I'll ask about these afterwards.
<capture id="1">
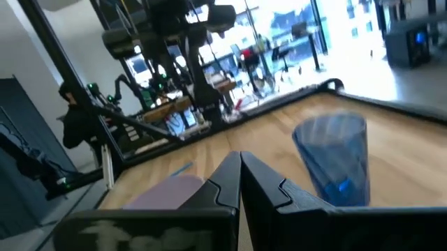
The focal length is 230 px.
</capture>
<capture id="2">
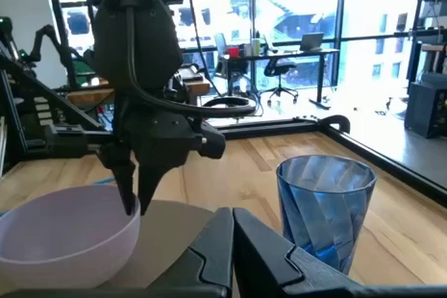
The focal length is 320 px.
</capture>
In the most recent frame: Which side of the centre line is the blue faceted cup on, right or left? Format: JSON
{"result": "right"}
